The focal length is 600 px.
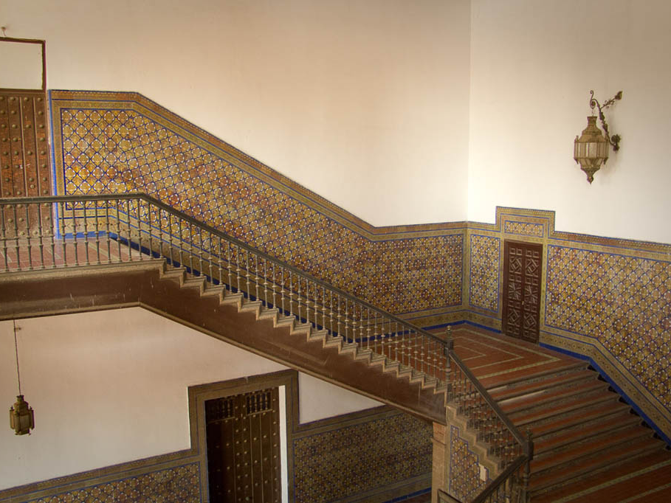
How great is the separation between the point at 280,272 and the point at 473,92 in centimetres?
376

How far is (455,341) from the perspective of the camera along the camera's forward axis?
783 centimetres

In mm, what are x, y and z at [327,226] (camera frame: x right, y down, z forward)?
(-99, -298, 7230)

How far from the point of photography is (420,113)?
7867mm

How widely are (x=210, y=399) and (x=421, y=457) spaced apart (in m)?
2.97

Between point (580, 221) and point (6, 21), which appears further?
point (580, 221)

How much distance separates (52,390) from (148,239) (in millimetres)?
1691

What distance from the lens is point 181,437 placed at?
6.31 m

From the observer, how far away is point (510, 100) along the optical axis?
7696 mm

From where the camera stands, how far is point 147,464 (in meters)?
6.12

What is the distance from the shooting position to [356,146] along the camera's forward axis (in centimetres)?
737

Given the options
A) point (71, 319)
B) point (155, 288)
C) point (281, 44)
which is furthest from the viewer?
point (281, 44)

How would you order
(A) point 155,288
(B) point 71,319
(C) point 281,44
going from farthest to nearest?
(C) point 281,44 → (B) point 71,319 → (A) point 155,288

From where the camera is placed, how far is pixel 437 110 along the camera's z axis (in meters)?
8.02

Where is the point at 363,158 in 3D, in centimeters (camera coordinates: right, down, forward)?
(35, -116, 744)

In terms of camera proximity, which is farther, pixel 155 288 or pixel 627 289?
pixel 627 289

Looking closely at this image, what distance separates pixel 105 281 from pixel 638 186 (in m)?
5.31

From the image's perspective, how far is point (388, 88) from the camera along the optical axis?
7558 millimetres

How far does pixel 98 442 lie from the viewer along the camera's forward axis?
590 centimetres

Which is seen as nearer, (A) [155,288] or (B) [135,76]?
(A) [155,288]

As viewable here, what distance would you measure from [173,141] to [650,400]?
5650 millimetres

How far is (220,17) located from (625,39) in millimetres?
4231

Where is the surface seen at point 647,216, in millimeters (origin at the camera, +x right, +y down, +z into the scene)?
(3215, -361, 6271)
